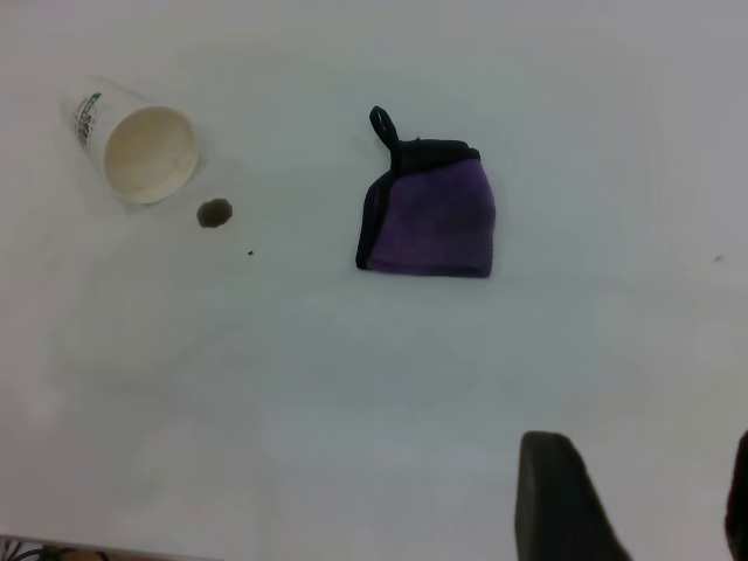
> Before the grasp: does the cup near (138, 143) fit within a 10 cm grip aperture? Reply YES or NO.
YES
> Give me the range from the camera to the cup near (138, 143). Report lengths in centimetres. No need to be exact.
63 cm, roughly.
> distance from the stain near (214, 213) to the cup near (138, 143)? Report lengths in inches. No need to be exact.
Looks like 4 in.
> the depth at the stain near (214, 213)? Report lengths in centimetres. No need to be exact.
Looks like 62 cm.
